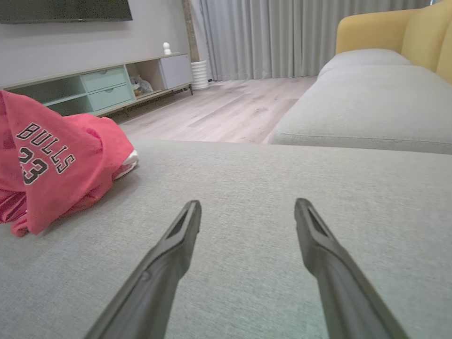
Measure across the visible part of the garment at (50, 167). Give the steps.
Physical span ≈ 14.4 cm
Opposite edges: (33, 233), (64, 117)
Span in the image = √((64 − 33)² + (233 − 117)²) = 120 px
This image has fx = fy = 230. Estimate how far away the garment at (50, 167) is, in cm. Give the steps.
Depth = focal length × physical span ÷ span in the image = 230 × 14.4 ÷ 120 = 27.6 cm
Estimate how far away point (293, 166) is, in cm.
33.4
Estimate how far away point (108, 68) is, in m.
1.940
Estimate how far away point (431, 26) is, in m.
1.267
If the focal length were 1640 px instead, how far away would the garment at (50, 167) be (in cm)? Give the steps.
Depth = focal length × physical span ÷ span in the image = 1640 × 14.4 ÷ 120 = 196.8 cm
